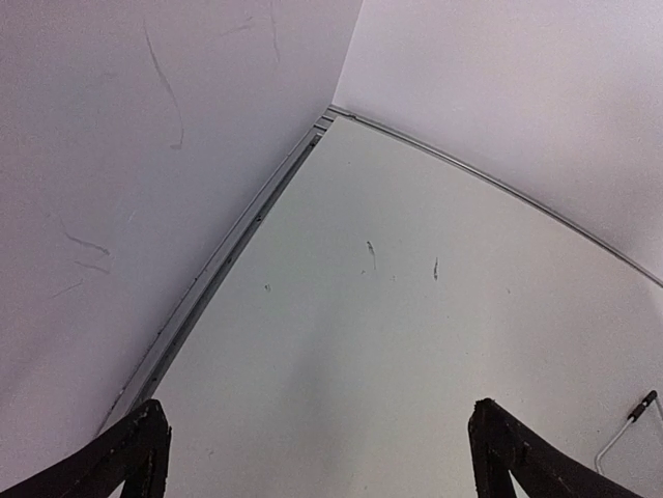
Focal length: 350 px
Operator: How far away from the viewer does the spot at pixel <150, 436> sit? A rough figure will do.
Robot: Roughly 8 centimeters.
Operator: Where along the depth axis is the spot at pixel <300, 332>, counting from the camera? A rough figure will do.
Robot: 24 centimeters or so.
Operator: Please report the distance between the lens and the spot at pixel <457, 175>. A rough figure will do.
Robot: Roughly 43 centimeters from the viewpoint.
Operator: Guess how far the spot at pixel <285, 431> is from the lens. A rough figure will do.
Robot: 19 centimeters, roughly.
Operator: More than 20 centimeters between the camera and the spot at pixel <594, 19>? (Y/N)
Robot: Y
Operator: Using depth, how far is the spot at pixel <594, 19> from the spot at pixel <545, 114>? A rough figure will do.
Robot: Estimated: 15 centimeters.
